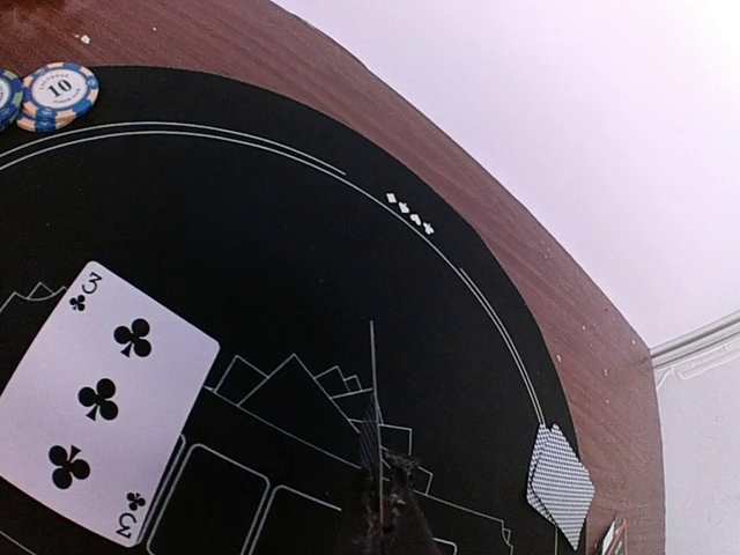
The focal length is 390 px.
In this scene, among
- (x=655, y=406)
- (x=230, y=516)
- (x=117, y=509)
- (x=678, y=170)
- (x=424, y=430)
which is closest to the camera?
(x=117, y=509)

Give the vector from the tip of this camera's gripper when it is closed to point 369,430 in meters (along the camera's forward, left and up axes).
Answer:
(0.072, 0.004, -0.015)

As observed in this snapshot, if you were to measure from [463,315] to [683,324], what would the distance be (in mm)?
504

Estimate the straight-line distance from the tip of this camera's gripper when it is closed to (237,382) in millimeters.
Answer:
74

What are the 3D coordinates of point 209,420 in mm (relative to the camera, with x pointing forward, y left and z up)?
(128, 60, -53)

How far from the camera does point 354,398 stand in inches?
6.68

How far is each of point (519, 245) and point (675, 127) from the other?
21.0 centimetres

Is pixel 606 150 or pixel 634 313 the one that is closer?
pixel 606 150

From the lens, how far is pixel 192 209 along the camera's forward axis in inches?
6.23

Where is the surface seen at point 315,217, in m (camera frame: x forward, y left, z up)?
(0.201, 0.031, 0.029)

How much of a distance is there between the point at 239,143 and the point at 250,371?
118 millimetres

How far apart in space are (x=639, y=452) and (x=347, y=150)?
17.75 inches

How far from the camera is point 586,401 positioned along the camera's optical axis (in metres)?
0.310

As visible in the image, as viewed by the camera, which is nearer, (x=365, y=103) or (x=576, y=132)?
(x=365, y=103)

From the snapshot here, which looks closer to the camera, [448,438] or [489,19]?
[448,438]

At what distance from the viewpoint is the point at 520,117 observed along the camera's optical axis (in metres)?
0.337

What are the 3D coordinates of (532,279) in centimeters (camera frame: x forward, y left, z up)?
(33.3, -14.0, -0.5)

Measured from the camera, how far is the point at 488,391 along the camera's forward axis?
228 mm

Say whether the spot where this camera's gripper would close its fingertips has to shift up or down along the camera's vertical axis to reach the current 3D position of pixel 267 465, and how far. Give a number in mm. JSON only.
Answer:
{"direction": "down", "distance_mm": 18}

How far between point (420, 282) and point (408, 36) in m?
0.225

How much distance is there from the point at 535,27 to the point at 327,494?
14.17 inches

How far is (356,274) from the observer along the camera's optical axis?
7.96 inches

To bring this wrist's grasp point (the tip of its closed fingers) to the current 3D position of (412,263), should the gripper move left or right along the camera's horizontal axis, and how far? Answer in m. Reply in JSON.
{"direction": "right", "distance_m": 0.020}

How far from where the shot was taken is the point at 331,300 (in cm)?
18.6

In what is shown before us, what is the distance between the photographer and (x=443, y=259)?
0.833 feet

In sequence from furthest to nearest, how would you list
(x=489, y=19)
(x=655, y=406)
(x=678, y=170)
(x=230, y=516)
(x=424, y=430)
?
1. (x=655, y=406)
2. (x=678, y=170)
3. (x=489, y=19)
4. (x=424, y=430)
5. (x=230, y=516)

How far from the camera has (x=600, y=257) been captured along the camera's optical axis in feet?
1.428
